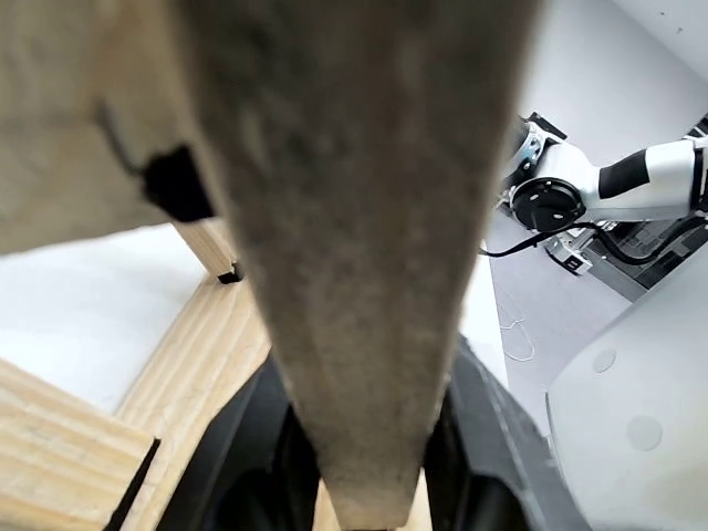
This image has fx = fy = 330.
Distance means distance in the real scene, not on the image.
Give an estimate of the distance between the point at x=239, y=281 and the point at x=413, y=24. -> Approximately 26.4 cm.
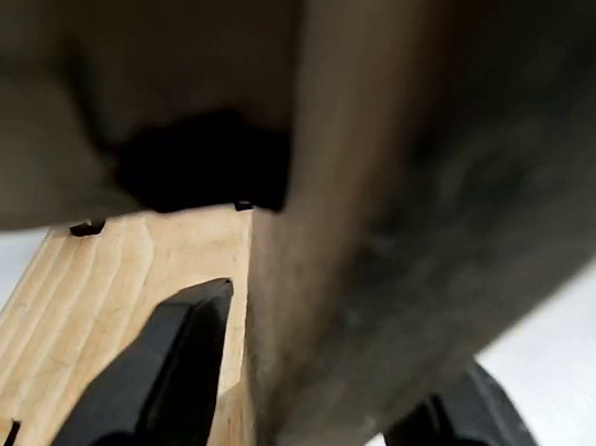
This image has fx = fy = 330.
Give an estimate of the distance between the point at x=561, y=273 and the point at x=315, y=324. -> Approximately 3.2 cm.
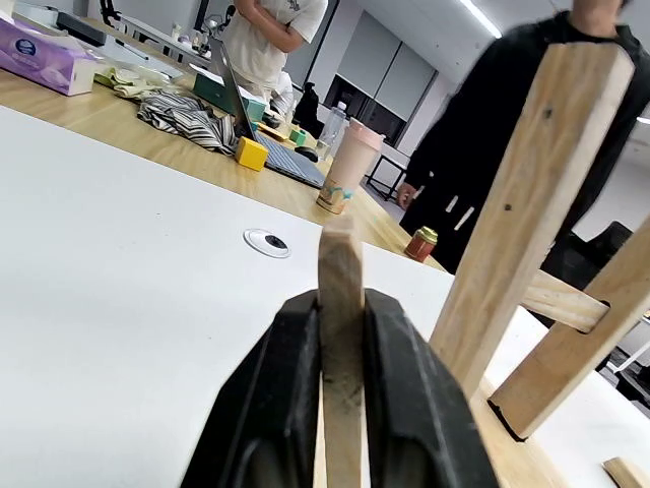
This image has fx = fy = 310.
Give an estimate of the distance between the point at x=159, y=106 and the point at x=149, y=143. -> Approximately 17.0 cm.
